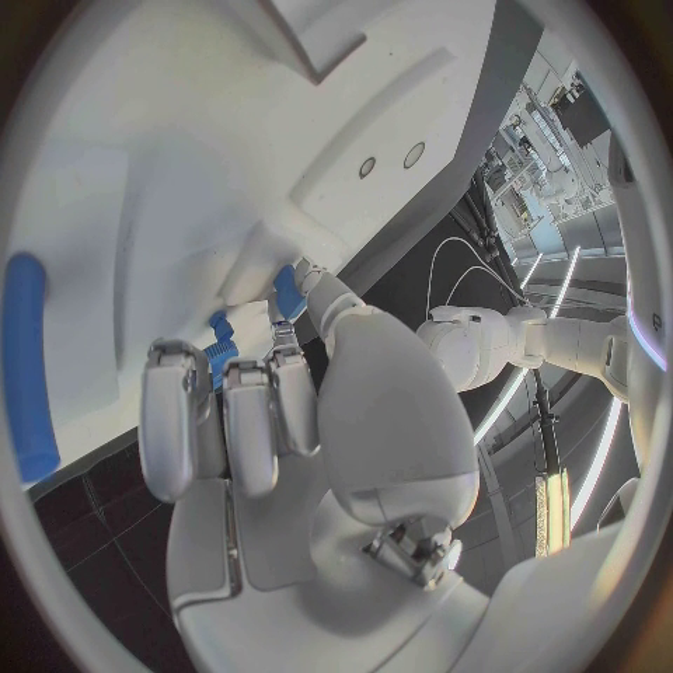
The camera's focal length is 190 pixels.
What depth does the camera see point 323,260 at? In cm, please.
16.5 cm or so.

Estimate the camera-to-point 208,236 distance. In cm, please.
Roughly 7.0 cm from the viewpoint.

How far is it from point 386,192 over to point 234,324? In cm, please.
Approximately 16.0 cm.

